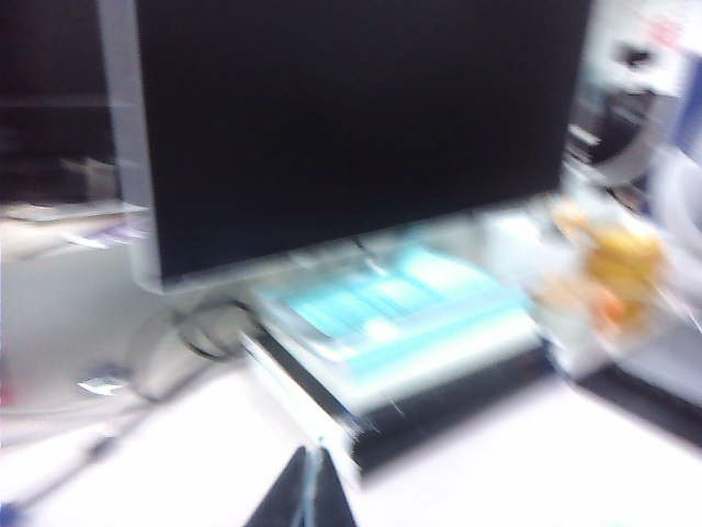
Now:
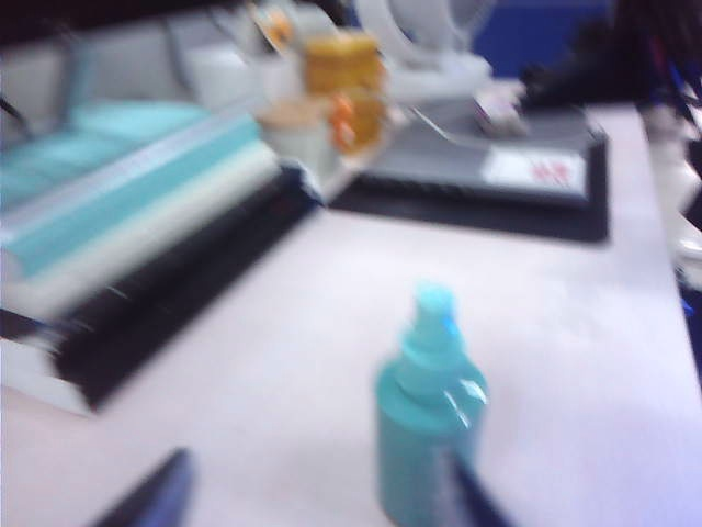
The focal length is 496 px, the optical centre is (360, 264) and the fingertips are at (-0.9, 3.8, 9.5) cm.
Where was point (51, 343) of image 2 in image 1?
[354, 432]
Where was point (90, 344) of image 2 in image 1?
[374, 440]
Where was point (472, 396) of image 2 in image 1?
out of view
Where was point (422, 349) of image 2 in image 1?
out of view
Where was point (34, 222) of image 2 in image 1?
[364, 346]
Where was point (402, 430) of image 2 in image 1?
out of view
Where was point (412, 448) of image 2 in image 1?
out of view
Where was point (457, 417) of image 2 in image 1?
out of view
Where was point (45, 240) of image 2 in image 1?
[368, 361]
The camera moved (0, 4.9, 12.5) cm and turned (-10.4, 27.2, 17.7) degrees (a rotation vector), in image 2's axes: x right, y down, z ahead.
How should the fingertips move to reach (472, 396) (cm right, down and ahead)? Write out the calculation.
Match in image 1: out of view, so can't triangulate
Depth by eye: about 19.8 cm
Right of the camera = (x - centre x) * depth / focal length = (472 - 360) * 19.8 / 496 = 4.5 cm
Down from the camera = (y - centre y) * depth / focal length = (396 - 264) * 19.8 / 496 = 5.3 cm
Offset = (right, down, depth) - fingertips = (4.5, 5.3, 19.8) - (-0.9, 3.8, 9.5) = (5.4, 1.5, 10.3) cm
If I closed now, would that point be between the fingertips? no
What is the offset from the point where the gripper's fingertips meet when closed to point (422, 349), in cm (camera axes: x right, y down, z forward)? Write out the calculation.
Match in image 1: out of view, so can't triangulate
Depth by eye: about 18.8 cm
Right of the camera = (x - centre x) * depth / focal length = (422 - 360) * 18.8 / 496 = 2.4 cm
Down from the camera = (y - centre y) * depth / focal length = (349 - 264) * 18.8 / 496 = 3.2 cm
Offset = (right, down, depth) - fingertips = (2.4, 3.2, 18.8) - (-0.9, 3.8, 9.5) = (3.3, -0.6, 9.3) cm
If I closed now, would that point be between the fingertips? no
